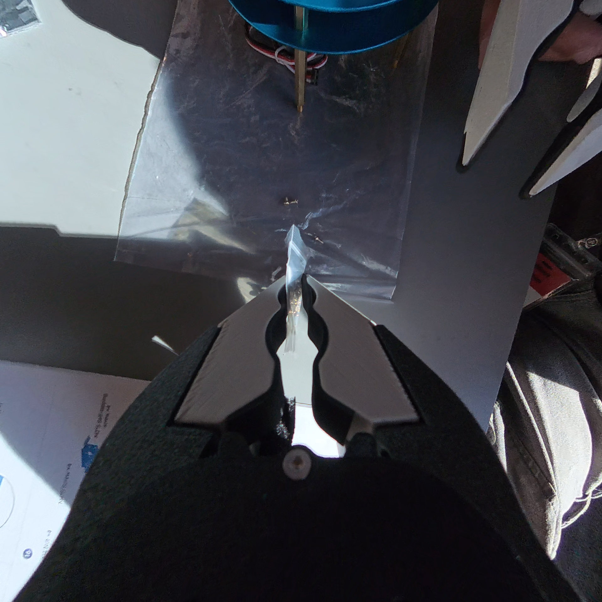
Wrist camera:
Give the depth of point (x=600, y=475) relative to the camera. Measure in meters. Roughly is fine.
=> About 0.28 m
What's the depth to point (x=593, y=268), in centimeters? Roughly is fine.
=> About 28 cm
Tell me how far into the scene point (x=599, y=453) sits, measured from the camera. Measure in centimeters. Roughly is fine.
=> About 28 cm
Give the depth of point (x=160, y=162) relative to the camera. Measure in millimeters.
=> About 164 mm
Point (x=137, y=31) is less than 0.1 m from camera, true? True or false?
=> False
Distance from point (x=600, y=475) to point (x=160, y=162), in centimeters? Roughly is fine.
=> About 52 cm
